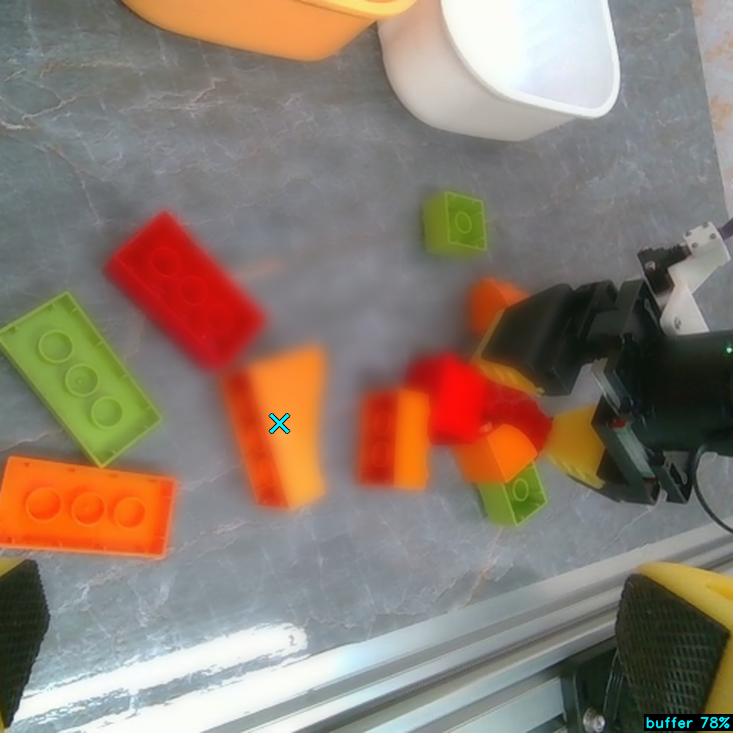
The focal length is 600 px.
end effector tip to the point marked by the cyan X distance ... 163 mm
